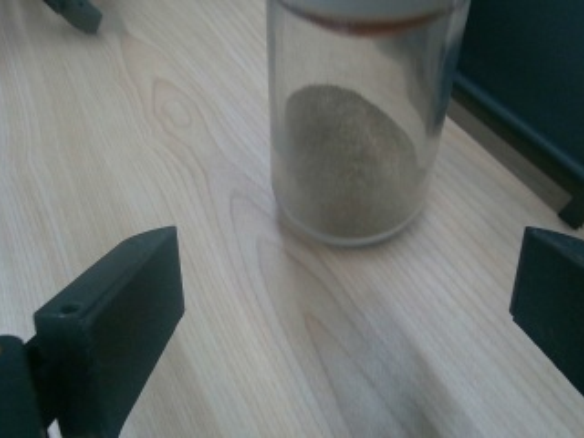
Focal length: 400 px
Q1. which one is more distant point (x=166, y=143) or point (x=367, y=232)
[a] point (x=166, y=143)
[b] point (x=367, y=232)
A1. [a] point (x=166, y=143)

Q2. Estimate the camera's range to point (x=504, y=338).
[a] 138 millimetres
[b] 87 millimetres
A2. [a] 138 millimetres

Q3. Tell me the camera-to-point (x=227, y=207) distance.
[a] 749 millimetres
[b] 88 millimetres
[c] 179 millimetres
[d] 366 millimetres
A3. [c] 179 millimetres

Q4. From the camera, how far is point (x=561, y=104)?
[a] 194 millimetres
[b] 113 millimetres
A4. [a] 194 millimetres

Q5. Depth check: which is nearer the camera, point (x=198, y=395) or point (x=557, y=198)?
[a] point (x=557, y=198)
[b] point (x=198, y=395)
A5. [b] point (x=198, y=395)

